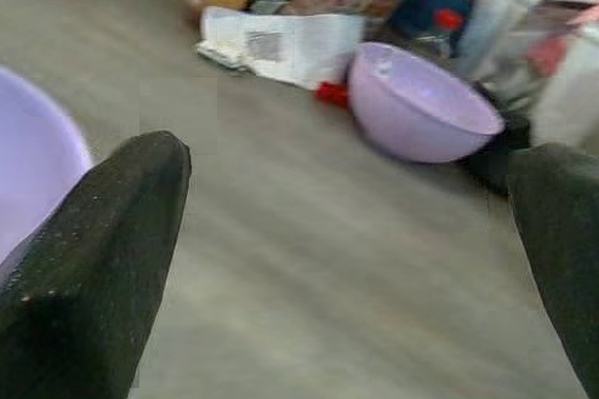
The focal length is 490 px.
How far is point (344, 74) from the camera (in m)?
0.484
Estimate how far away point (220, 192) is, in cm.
28.7
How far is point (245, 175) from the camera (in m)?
0.311
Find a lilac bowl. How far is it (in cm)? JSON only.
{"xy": [414, 110], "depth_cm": 37.9}
